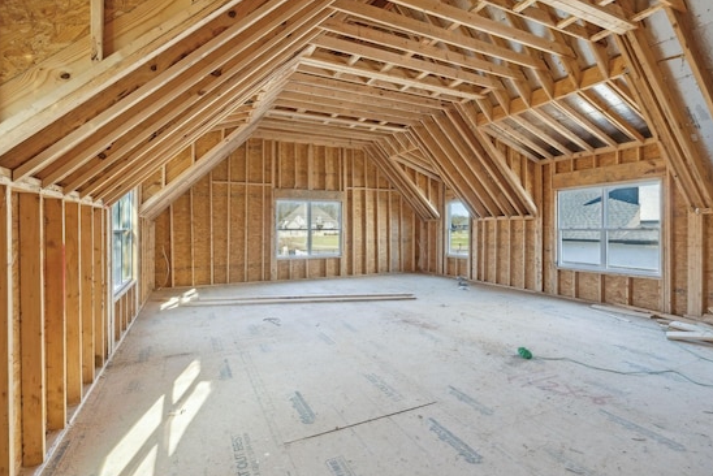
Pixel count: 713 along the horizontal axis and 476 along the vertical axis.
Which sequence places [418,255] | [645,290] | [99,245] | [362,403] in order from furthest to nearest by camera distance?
[418,255], [645,290], [99,245], [362,403]

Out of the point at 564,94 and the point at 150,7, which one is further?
the point at 564,94

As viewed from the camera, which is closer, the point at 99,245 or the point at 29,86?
the point at 29,86

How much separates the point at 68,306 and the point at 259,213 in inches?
280

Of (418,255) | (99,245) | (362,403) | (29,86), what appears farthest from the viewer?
(418,255)

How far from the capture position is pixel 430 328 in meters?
5.36

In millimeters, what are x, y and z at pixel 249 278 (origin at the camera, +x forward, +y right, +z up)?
(10072, -2794, -1084)

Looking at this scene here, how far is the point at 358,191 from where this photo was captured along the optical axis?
11442 mm

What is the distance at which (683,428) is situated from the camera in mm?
2519

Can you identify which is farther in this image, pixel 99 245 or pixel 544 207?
pixel 544 207

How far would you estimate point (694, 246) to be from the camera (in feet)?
17.9

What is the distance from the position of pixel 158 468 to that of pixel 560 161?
26.9 feet

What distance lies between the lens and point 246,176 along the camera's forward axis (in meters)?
9.99

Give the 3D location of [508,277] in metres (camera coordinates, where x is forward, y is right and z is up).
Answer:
(8.93, 3.69, -0.96)

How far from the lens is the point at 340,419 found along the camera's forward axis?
2798 millimetres

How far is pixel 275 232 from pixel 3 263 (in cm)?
843

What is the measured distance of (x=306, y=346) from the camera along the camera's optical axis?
4619 mm

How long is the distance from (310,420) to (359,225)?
8.85 m

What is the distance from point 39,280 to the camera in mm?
2394

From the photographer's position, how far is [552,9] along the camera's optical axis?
447 centimetres

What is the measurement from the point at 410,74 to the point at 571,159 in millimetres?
3838

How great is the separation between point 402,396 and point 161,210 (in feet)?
24.1

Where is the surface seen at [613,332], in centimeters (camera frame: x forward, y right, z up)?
(496, 354, -130)
